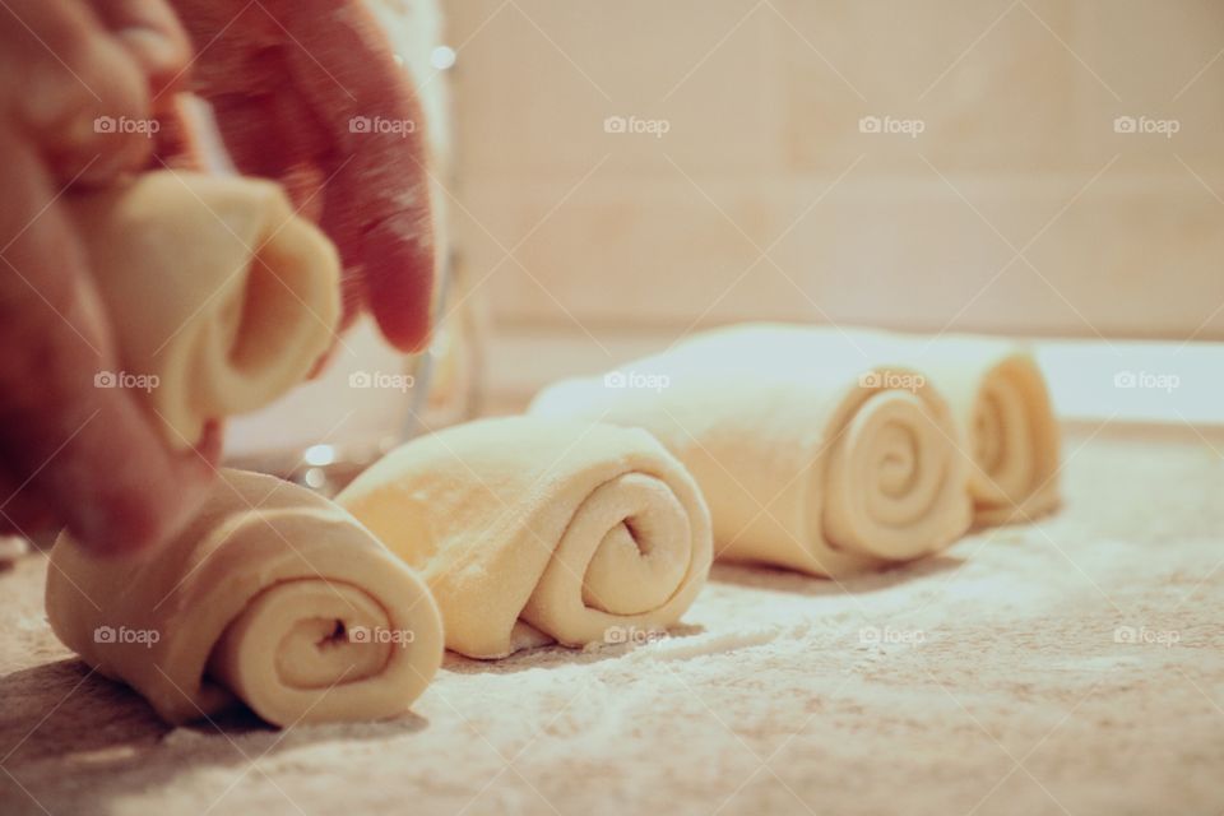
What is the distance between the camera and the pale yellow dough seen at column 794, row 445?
44.0 centimeters
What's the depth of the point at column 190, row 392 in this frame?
32.4 centimeters
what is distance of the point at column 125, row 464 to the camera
31.4 centimeters
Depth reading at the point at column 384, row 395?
55.9 centimeters
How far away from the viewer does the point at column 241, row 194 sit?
32.4 centimeters
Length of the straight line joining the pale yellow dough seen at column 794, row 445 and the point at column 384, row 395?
15.6 centimeters
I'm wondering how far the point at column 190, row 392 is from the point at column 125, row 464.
1.7 centimeters
